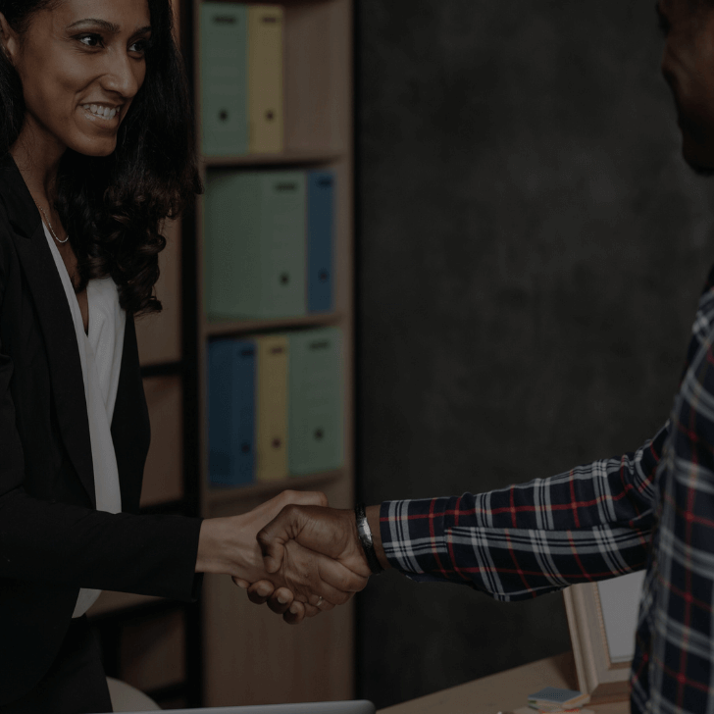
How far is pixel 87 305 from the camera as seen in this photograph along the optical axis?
1890 millimetres

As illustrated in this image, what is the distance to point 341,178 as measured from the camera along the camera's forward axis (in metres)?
3.58

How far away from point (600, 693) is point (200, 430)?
1.59 meters

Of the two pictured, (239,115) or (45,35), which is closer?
(45,35)

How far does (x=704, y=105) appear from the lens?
1.08 metres

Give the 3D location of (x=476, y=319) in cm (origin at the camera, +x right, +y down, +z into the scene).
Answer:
(31, -10, 343)

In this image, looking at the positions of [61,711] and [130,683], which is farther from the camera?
[130,683]

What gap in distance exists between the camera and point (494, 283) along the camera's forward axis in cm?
338

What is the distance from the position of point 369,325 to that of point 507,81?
2.54 feet

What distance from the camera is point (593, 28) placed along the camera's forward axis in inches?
123

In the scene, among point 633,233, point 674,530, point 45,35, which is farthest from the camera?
point 633,233

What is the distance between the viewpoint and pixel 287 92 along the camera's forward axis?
3624 mm

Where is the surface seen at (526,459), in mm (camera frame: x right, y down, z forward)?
(424, 257, 3363)

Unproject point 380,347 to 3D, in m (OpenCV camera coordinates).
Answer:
(0.06, -0.03, 3.65)

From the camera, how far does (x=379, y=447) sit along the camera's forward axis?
3.69 m

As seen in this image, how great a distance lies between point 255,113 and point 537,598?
4.64 ft

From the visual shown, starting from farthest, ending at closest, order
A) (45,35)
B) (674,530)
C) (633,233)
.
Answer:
1. (633,233)
2. (45,35)
3. (674,530)

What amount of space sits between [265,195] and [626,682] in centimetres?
178

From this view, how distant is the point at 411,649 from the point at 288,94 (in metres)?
1.55

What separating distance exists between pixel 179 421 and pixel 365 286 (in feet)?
2.22

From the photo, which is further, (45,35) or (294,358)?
(294,358)

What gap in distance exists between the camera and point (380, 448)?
369cm

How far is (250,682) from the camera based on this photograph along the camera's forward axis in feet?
11.6
